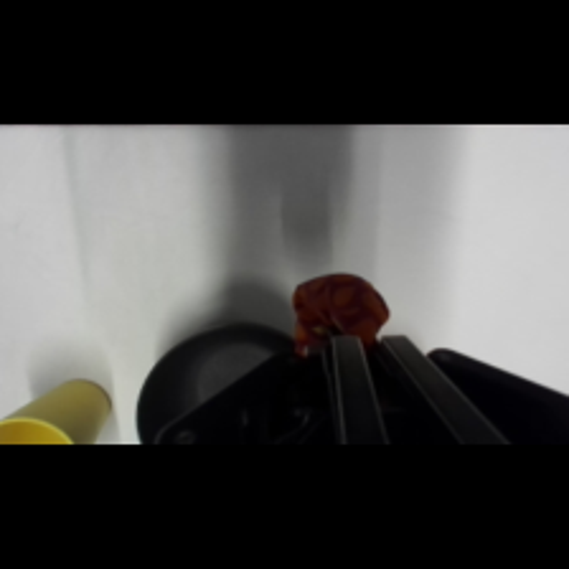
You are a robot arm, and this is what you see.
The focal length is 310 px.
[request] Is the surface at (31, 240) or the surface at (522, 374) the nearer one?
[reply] In the depth comparison of the surface at (31, 240) and the surface at (522, 374), the closer one is the surface at (31, 240).
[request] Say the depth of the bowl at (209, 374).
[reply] The bowl at (209, 374) sits 12.3 in from the camera.
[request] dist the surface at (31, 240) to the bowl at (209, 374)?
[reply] The vector from the surface at (31, 240) to the bowl at (209, 374) has a length of 8.1 in.
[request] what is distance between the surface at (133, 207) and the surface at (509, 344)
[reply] The distance from the surface at (133, 207) to the surface at (509, 344) is 16.5 in.
